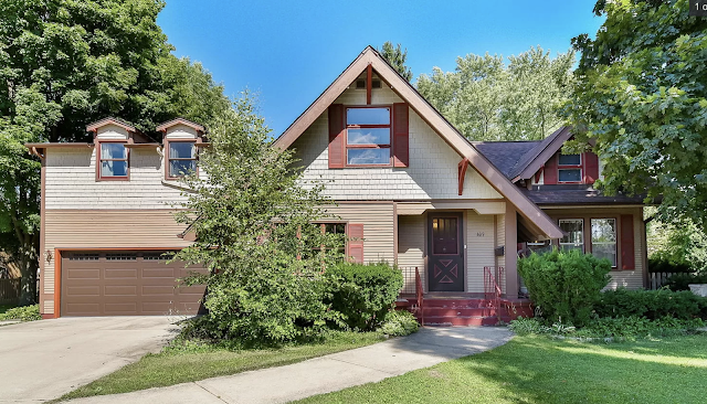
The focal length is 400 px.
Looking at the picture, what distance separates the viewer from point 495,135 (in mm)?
27469

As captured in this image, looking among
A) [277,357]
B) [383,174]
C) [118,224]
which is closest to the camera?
[277,357]

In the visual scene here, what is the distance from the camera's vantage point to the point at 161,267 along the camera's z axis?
13312 mm

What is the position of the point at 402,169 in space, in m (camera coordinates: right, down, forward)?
(1.37, -0.91, 11.09)

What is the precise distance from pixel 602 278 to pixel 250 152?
26.5 ft

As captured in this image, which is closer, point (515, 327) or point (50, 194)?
point (515, 327)

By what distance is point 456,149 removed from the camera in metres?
10.3

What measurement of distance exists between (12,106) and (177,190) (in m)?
7.29

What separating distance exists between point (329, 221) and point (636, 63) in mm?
7694

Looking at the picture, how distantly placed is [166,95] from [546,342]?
17.9 metres

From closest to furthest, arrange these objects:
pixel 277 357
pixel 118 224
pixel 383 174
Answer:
pixel 277 357
pixel 383 174
pixel 118 224

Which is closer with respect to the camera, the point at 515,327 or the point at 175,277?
the point at 515,327

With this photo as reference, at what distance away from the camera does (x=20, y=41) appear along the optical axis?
554 inches

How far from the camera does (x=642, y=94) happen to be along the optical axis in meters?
6.92

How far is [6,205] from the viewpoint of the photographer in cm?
1400

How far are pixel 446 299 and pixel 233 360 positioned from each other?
581 cm

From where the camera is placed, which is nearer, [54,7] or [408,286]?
[408,286]

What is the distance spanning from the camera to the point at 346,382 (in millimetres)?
5465

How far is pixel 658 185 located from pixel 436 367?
6140 millimetres

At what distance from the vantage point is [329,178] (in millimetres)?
10977

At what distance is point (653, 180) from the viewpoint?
29.7 ft

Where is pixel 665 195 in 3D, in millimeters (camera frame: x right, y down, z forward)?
(6155, -120, 7824)

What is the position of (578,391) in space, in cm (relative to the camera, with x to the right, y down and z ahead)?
(279, 235, 493)
